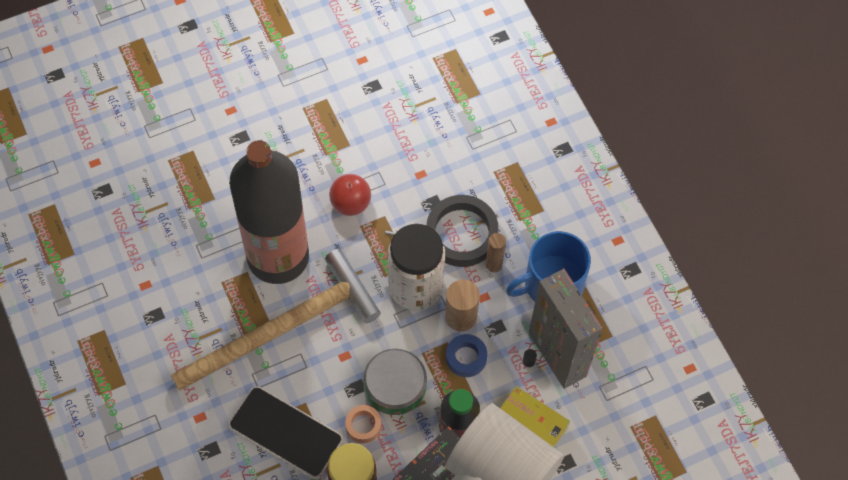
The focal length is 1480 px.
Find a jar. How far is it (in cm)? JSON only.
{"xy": [416, 266], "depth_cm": 193.8}
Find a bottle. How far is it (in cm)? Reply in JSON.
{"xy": [458, 411], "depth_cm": 188.4}
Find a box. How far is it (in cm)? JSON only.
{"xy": [564, 328], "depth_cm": 187.4}
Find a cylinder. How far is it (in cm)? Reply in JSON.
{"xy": [495, 252], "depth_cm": 201.9}
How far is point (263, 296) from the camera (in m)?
2.062
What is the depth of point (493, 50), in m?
2.234
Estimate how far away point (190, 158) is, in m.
2.151
